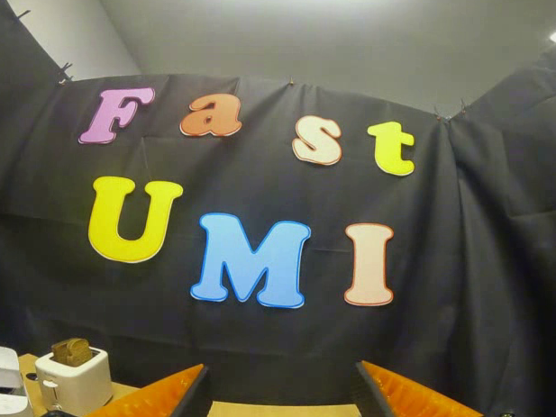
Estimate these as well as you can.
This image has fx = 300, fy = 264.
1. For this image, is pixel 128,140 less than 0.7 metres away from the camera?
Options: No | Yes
No
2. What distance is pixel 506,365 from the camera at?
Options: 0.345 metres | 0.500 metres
0.500 metres
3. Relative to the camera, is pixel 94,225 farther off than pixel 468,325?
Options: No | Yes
Yes
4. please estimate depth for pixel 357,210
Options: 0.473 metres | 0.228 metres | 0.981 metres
0.981 metres
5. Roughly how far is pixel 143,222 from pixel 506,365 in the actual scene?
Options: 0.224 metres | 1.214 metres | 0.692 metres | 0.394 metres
1.214 metres
